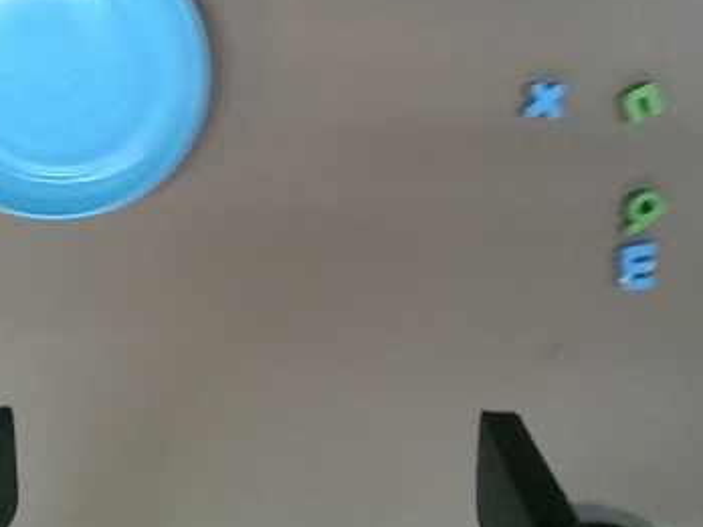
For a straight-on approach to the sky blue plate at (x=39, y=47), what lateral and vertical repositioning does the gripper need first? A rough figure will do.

left 154 mm, then up 103 mm

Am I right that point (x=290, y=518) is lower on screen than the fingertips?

yes

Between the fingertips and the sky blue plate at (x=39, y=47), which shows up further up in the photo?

the sky blue plate at (x=39, y=47)

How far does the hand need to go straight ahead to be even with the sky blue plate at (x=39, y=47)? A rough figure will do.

about 346 mm

